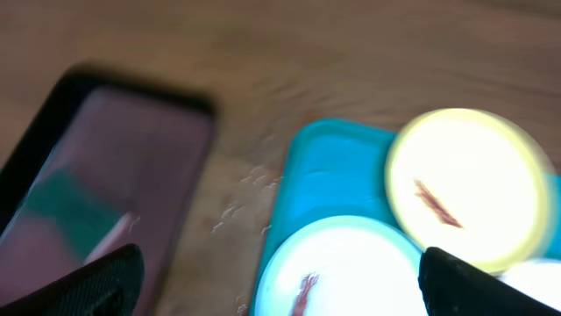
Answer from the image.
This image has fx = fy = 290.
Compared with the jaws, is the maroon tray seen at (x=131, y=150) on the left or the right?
Left.
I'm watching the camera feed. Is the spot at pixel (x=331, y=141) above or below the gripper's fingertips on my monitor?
Above.
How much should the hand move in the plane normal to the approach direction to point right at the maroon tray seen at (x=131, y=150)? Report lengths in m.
Left 0.176 metres, down 0.065 metres.
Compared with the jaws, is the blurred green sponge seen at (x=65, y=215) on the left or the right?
Left.
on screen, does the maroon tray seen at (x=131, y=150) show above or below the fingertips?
Above.
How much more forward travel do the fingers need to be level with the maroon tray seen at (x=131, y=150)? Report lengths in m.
0.233 metres.
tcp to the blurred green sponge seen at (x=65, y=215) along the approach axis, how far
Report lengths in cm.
17.5 centimetres.
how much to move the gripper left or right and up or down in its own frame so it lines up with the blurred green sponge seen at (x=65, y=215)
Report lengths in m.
Left 0.232 metres, down 0.116 metres.
